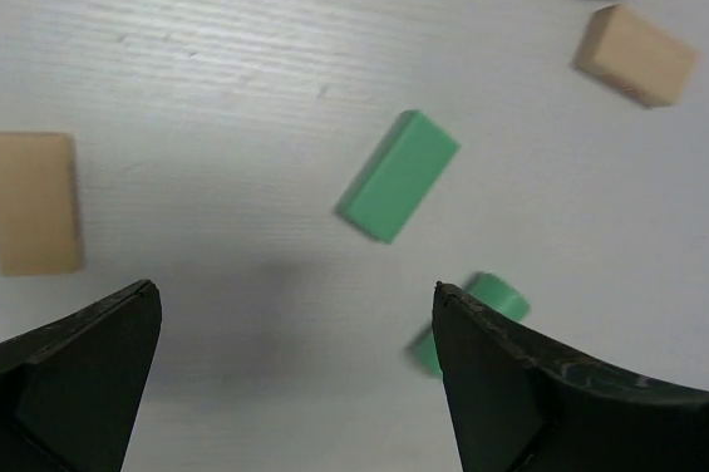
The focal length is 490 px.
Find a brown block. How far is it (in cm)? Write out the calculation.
Location: (29, 165)
Edge pixels: (28, 133), (39, 274)
Size in the image = sqrt((39 - 28)^2 + (274 - 133)^2) = 141 px
Real size ≈ 5.9 cm
Distance = focal length * real size / size in the image = 490 * 5.9 / 141 = 20.5 cm
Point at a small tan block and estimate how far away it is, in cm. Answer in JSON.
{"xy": [626, 52], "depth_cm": 24.6}
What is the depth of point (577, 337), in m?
0.30
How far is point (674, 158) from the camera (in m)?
0.28
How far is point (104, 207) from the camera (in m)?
0.22
